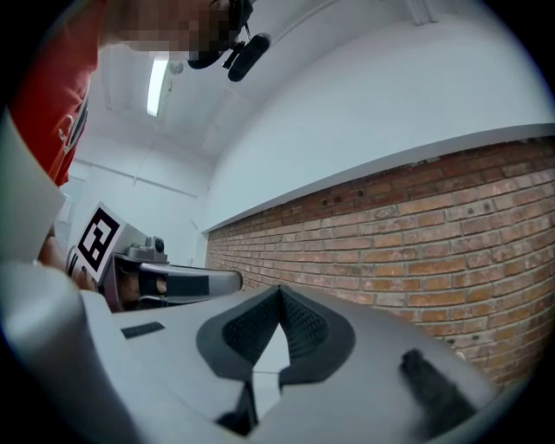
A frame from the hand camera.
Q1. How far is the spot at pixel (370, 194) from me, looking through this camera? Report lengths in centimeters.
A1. Approx. 53.0 centimeters

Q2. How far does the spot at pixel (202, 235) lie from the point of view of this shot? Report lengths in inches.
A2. Approx. 91.5 inches

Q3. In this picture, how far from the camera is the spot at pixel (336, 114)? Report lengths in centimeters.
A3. Approx. 59.0 centimeters

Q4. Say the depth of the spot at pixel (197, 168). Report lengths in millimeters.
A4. Approx. 2468 millimeters

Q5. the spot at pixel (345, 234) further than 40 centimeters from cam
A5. Yes

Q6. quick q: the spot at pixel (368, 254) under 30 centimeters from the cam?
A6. No

